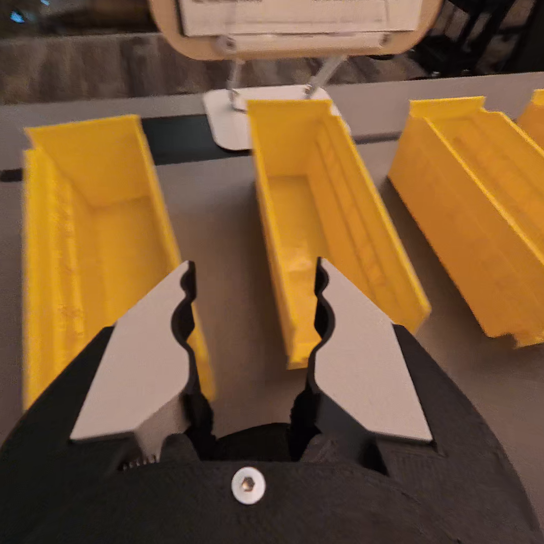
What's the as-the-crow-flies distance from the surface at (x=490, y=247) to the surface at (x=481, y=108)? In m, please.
0.221
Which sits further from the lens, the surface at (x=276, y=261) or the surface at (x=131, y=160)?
surface at (x=131, y=160)
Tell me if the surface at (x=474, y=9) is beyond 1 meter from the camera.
yes
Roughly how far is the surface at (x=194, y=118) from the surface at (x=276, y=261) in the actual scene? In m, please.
0.368
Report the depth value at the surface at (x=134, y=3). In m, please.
2.136
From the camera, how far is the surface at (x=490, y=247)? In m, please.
0.295
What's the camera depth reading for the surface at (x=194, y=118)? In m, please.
0.484
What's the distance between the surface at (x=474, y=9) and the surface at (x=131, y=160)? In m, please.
2.187
